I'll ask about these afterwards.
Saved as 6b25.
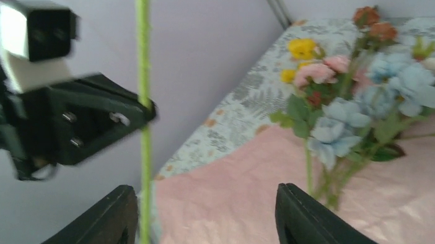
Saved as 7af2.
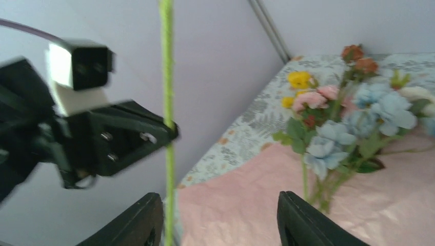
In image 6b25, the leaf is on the right.
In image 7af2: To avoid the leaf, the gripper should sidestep left.
